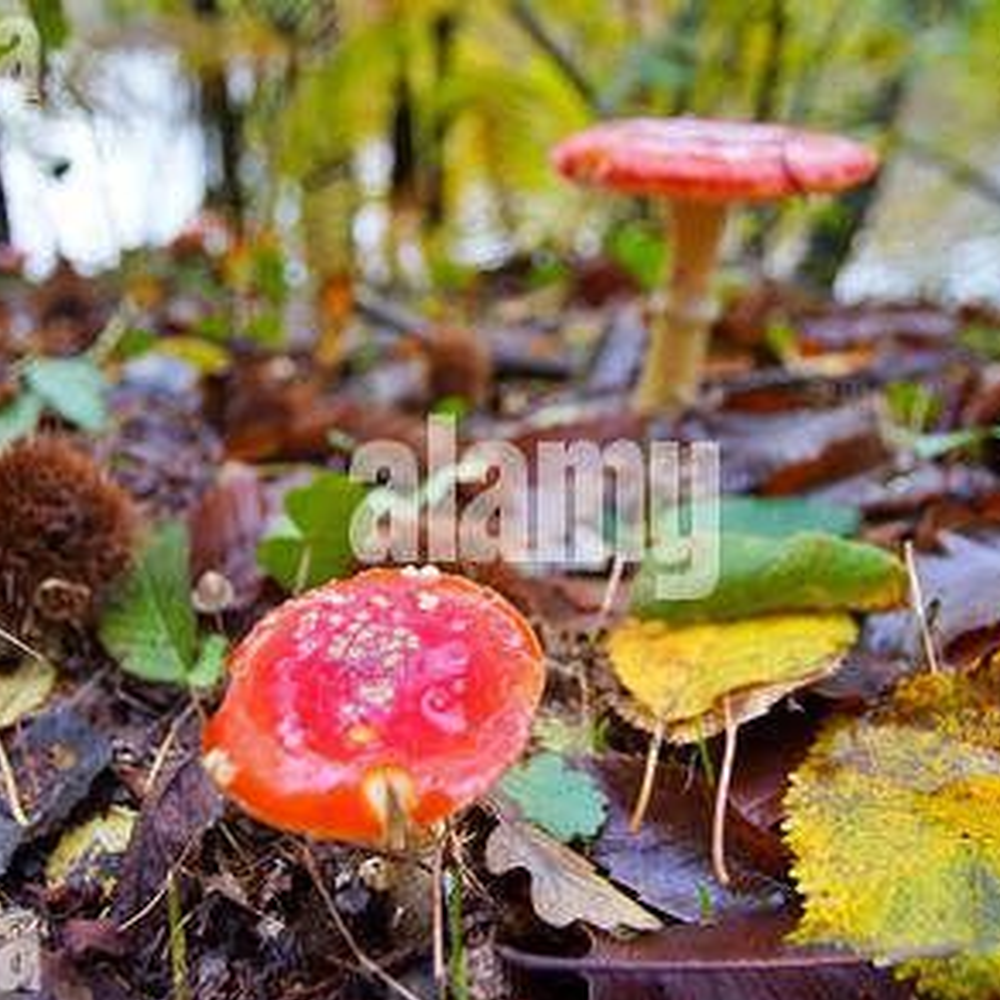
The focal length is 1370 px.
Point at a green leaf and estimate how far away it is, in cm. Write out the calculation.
Position in the image: (768, 577)
Edge pixels: (638, 580), (902, 573)
Size in pixels = sqrt((902 - 638)^2 + (580 - 573)^2) = 264 px
Physical size: about 6.4 cm
Distance = focal length * physical size / size in pixels = 1370 * 6.4 / 264 = 33.2 cm
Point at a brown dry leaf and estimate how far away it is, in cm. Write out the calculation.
Position in the image: (731, 981)
Edge pixels: (508, 960), (912, 998)
Size in pixels = sqrt((912 - 508)^2 + (998 - 960)^2) = 406 px
Physical size: about 7.5 cm
Distance = focal length * physical size / size in pixels = 1370 * 7.5 / 406 = 25.3 cm
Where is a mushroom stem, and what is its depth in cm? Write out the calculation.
Position in the image: (683, 306)
Edge pixels: (662, 409), (703, 203)
Size in pixels = sqrt((703 - 662)^2 + (409 - 203)^2) = 210 px
Physical size: about 8.5 cm
Distance = focal length * physical size / size in pixels = 1370 * 8.5 / 210 = 55.5 cm
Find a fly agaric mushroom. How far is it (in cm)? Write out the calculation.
Position in the image: (375, 707)
Edge pixels: (210, 772), (535, 642)
Size in pixels = sqrt((535 - 210)^2 + (772 - 642)^2) = 350 px
Physical size: about 6.6 cm
Distance = focal length * physical size / size in pixels = 1370 * 6.6 / 350 = 25.8 cm
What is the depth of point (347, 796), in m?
0.24
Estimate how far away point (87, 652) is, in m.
0.36
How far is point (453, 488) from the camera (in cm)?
42.8
